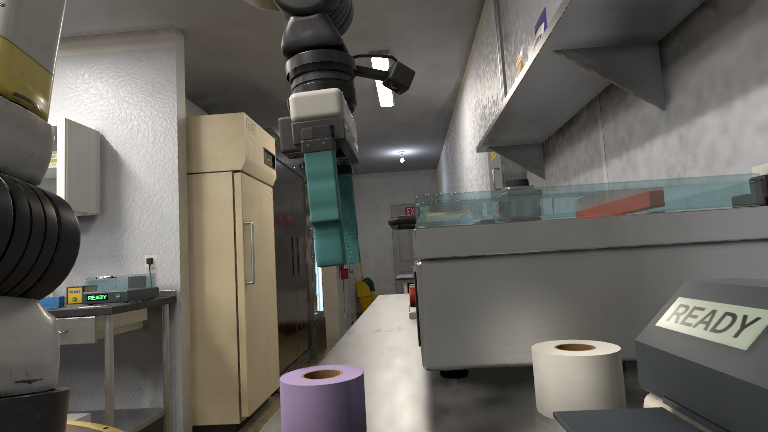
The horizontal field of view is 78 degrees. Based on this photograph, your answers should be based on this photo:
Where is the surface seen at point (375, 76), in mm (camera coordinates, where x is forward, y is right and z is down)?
(479, -9, -141)

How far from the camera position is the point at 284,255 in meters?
4.17

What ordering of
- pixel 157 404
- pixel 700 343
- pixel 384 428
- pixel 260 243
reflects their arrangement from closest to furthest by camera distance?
pixel 700 343 < pixel 384 428 < pixel 157 404 < pixel 260 243

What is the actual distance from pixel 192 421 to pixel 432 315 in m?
3.03

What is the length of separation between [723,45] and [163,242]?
9.875 ft

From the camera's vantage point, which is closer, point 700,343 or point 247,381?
point 700,343

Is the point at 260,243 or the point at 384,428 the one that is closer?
the point at 384,428

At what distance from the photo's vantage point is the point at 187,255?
3.12m

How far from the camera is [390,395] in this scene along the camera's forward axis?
1.750 feet

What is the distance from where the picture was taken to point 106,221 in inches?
120.54

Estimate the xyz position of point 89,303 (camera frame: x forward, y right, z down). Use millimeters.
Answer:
(2550, -1586, 471)

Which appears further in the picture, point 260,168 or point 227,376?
point 260,168

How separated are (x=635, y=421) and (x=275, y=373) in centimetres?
366.7

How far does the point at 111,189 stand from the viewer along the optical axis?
307.9 centimetres

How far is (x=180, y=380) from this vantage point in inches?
115.90

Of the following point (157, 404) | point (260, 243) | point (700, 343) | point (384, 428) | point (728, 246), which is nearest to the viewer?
point (700, 343)

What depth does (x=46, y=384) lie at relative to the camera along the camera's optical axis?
0.40m

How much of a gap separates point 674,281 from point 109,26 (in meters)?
3.56

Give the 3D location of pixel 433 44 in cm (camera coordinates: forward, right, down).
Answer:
(363.8, 38.0, -131.8)

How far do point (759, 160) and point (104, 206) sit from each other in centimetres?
334.2

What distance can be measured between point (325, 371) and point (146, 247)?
297.0cm

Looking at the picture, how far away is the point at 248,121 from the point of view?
328.1cm

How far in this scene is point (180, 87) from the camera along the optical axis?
3.17 metres
